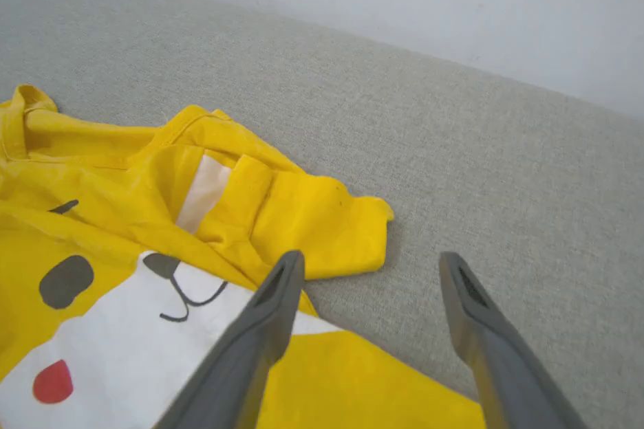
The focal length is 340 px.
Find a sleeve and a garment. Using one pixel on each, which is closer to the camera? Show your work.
Sleeve: pixel (292, 210), depth ≈ 20.7 cm
Garment: pixel (115, 229), depth ≈ 18.7 cm
Compare the depths: 18.7 < 20.7
Closer to the camera: garment
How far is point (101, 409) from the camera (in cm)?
14.6
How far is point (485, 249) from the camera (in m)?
0.209
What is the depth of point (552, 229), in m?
0.221
